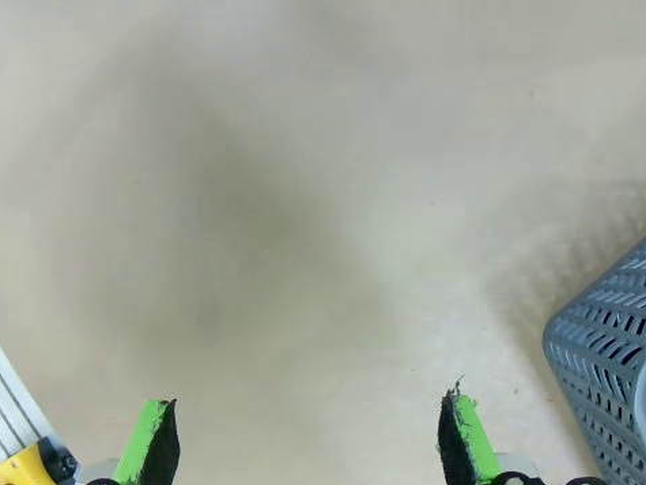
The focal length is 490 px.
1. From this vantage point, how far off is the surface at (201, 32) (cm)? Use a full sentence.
Seen from the camera, the surface at (201, 32) lies at a depth of 29.0 cm.
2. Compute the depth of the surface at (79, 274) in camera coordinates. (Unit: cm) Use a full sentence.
The surface at (79, 274) has a depth from the camera of 29.3 cm.
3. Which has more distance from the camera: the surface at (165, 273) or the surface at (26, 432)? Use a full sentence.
Given the surface at (26, 432) and the surface at (165, 273), the farther one from the lens is the surface at (26, 432).
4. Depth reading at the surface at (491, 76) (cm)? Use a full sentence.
The surface at (491, 76) appears at a camera distance of 28.7 cm.
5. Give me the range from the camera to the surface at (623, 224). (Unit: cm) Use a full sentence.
Seen from the camera, the surface at (623, 224) lies at a depth of 28.5 cm.
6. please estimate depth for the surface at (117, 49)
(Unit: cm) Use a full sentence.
The range from the camera to the surface at (117, 49) is 29.1 cm.
